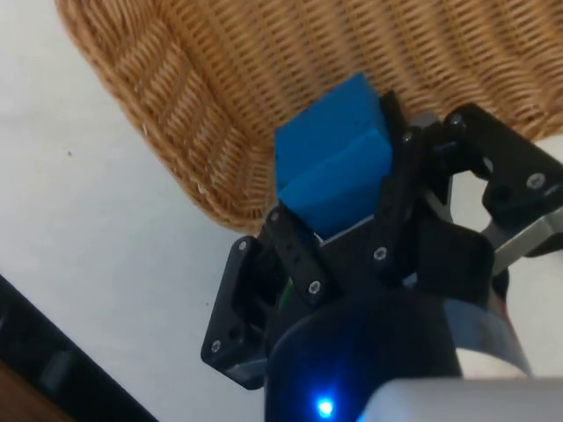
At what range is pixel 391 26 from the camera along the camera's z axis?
309mm

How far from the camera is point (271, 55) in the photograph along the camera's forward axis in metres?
0.328

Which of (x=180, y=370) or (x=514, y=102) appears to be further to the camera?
(x=180, y=370)

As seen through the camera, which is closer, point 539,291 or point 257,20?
point 257,20

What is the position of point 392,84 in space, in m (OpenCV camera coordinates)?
(0.067, -0.083, 0.329)

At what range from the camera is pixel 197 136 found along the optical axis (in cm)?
34.1

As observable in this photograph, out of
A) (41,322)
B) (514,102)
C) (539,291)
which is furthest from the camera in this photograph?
(41,322)

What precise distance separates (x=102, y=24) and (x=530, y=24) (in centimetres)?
23.3

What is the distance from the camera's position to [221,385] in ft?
1.989

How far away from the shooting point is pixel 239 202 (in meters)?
0.355

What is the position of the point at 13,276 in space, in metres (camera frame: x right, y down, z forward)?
(-0.266, 0.055, 0.533)

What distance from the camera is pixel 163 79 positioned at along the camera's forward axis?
0.322 m

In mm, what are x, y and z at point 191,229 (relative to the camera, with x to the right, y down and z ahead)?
(-79, 8, 456)

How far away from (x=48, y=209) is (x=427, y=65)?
333mm

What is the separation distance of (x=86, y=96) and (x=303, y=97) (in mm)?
160

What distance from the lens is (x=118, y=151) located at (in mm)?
414

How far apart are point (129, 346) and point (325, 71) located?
39.1cm

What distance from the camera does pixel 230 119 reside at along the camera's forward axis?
362mm

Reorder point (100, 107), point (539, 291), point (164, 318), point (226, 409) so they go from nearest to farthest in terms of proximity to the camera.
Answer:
1. point (100, 107)
2. point (539, 291)
3. point (164, 318)
4. point (226, 409)

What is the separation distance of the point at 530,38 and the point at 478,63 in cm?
2.9

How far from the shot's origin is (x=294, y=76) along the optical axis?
334 mm

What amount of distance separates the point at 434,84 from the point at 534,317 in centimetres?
24.9

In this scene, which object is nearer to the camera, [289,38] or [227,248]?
[289,38]
